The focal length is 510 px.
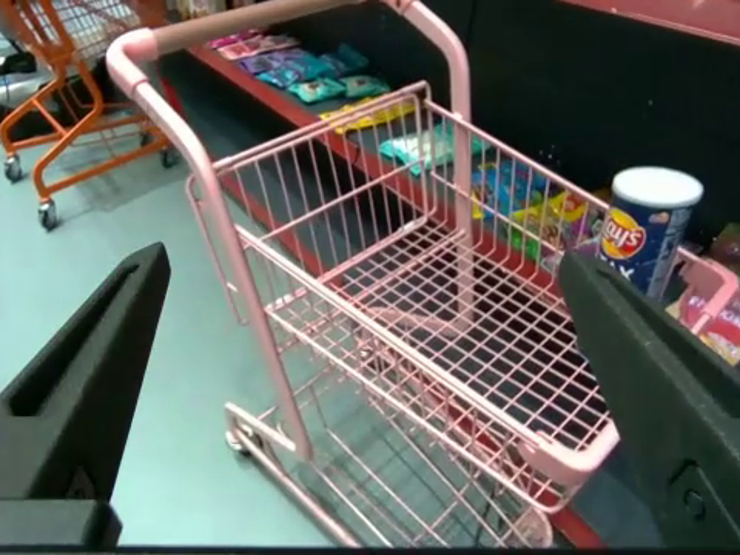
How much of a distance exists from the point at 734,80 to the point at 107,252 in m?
1.63

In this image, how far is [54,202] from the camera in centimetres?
177.4

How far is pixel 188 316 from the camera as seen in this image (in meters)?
1.36

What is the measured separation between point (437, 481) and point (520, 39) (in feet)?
2.92

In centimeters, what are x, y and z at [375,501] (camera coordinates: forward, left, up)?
(102.0, -1.2, -46.0)

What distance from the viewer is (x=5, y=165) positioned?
1.90 metres

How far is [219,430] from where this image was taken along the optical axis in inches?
44.84

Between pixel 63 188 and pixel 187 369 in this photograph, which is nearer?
pixel 187 369

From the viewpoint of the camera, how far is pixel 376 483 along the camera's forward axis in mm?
1046

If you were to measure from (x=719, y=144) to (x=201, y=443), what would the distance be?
1131mm

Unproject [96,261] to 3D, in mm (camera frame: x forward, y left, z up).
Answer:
(1564, 887, 52)

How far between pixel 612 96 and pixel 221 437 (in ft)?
3.42

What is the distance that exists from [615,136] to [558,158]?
12.6 cm

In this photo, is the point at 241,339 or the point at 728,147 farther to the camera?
the point at 241,339

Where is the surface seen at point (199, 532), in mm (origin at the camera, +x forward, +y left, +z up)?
(993, 348, -525)

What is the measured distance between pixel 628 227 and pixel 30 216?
1.94m

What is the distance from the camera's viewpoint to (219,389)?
1.21 m

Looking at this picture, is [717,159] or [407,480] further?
[407,480]

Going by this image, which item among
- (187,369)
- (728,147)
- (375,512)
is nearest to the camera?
(728,147)

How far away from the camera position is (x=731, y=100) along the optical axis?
75.8cm

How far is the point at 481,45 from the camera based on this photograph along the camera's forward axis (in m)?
1.03

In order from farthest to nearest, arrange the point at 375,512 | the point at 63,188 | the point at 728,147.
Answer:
the point at 63,188 > the point at 375,512 > the point at 728,147

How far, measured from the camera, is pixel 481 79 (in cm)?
107.1
